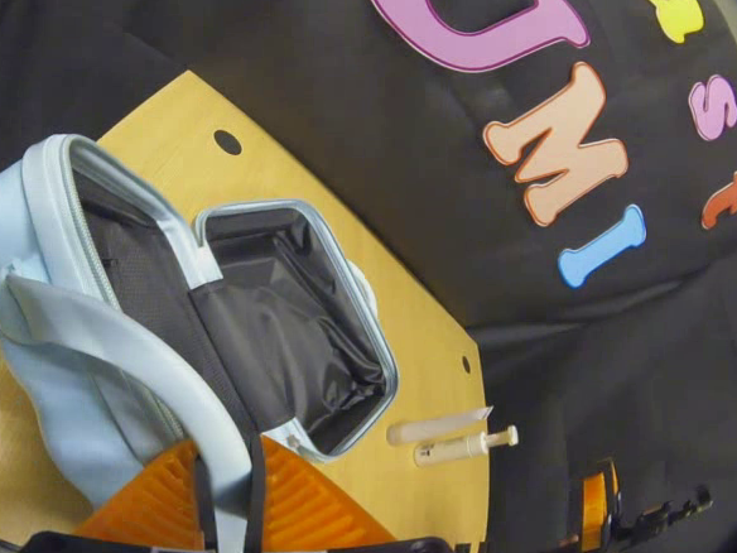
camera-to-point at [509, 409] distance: 1068 millimeters.
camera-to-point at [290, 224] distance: 534 millimeters.
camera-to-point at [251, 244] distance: 491 millimeters.
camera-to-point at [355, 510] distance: 91 millimeters.
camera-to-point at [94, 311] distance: 93 millimeters.
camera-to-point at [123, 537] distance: 62 millimeters.
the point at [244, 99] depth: 614 millimeters.
